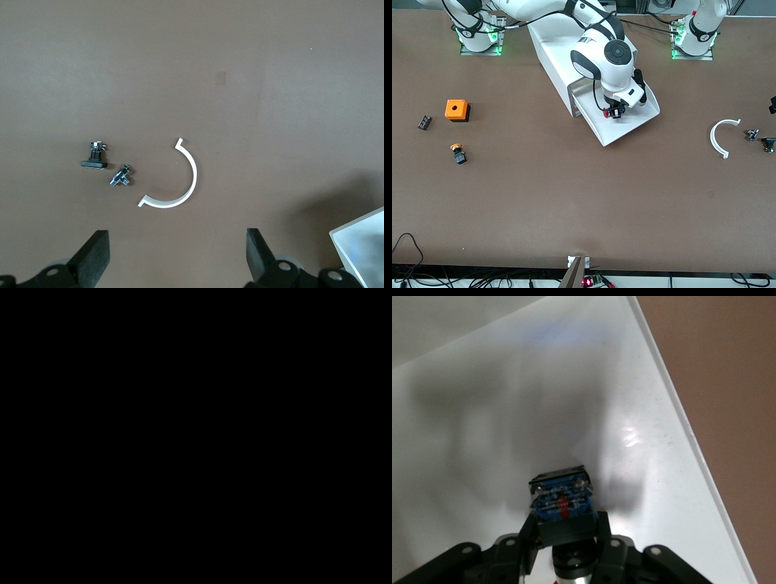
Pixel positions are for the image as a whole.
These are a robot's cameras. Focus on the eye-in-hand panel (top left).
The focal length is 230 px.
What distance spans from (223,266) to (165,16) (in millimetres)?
624

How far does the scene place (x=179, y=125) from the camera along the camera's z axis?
0.55 metres

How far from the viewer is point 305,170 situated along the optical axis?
1.833ft

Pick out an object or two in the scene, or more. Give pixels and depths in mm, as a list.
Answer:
- white curved strip [187,193]: 558 mm

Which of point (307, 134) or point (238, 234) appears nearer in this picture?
point (307, 134)

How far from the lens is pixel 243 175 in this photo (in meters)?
0.56

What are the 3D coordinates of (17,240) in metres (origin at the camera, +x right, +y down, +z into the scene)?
(-0.458, 0.244, 0.600)

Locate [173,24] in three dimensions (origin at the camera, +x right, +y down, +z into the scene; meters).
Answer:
(-0.045, -0.274, 0.519)

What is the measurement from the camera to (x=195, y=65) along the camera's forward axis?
530 millimetres

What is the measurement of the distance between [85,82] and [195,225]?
0.44m

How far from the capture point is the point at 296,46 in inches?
20.47

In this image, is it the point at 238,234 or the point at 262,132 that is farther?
the point at 238,234

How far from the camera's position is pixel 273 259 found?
0.12 m

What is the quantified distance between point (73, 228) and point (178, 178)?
30.3 centimetres

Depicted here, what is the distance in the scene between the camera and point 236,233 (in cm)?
58.5

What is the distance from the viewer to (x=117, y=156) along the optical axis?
564 mm

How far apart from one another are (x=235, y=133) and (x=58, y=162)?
0.44 metres
